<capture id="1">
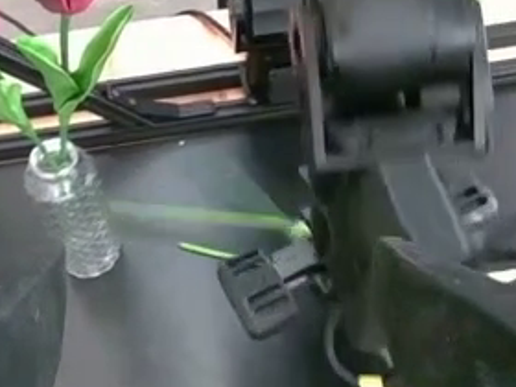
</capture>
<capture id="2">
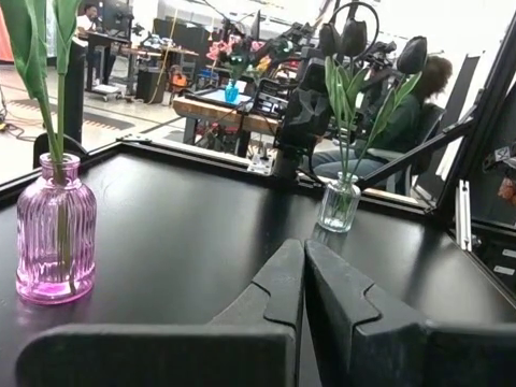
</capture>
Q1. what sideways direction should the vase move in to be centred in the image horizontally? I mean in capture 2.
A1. Right.

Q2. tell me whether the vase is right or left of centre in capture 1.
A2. Left.

